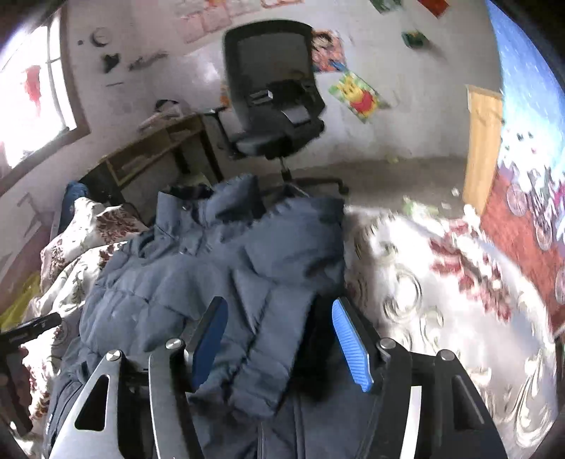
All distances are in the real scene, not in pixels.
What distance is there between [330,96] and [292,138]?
2.934ft

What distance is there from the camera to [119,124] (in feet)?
3.226

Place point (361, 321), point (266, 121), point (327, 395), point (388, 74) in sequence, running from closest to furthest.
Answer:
point (361, 321)
point (327, 395)
point (266, 121)
point (388, 74)

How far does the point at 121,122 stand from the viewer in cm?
100.1

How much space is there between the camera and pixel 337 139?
4.967 feet

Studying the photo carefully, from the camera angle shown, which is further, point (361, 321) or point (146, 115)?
point (146, 115)

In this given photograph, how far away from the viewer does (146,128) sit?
1.168 m

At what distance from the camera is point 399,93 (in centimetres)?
114.6

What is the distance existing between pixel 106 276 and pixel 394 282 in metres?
0.490

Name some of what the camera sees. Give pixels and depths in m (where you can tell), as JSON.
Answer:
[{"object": "jacket", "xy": [212, 268], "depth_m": 0.246}, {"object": "sleeve", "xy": [279, 339]}]

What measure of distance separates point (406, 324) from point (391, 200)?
3.705ft

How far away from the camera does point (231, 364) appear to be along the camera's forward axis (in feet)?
0.517

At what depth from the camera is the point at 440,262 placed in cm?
20.9

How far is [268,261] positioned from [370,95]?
1653 millimetres

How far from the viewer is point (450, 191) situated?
3.414 feet

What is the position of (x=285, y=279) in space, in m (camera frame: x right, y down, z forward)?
(0.006, 0.032, 0.203)

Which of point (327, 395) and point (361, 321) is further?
point (327, 395)

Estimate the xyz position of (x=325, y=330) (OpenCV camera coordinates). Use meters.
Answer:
(0.041, 0.076, 0.181)
